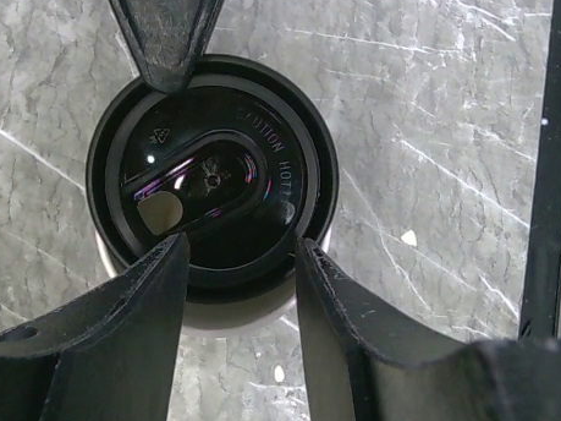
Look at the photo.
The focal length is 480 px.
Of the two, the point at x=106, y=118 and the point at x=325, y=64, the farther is the point at x=325, y=64.
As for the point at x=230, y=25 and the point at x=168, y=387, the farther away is the point at x=230, y=25.
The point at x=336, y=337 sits 3.0 inches from the camera.
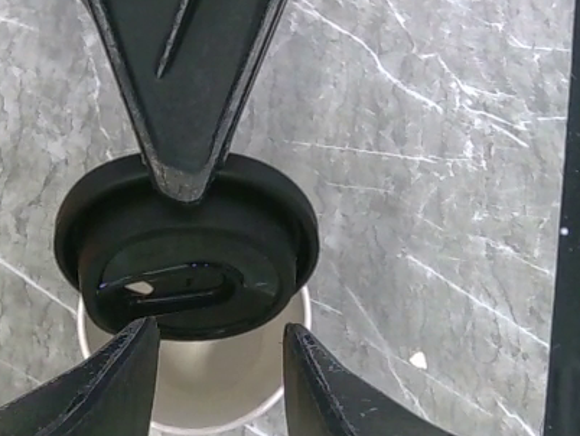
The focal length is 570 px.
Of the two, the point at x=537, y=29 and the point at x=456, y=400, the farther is the point at x=537, y=29.
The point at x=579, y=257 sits 13.4 inches from the camera.
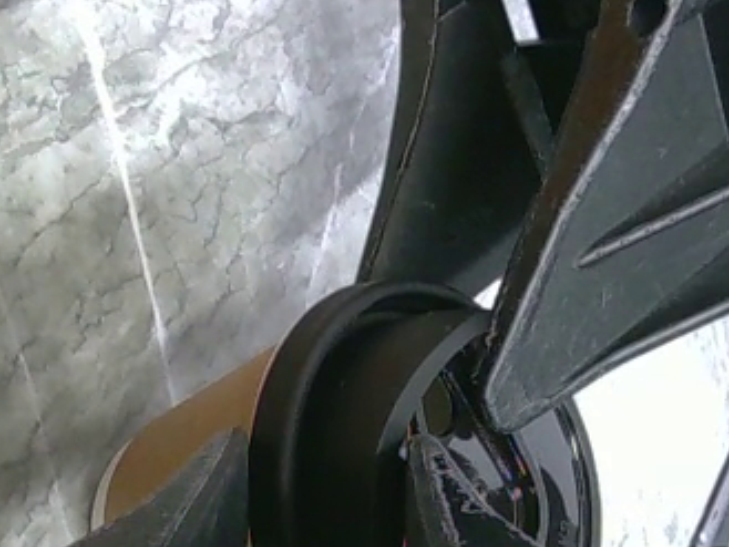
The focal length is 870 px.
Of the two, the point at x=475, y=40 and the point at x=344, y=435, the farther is the point at x=475, y=40.
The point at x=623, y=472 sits 15.8 inches from the camera.
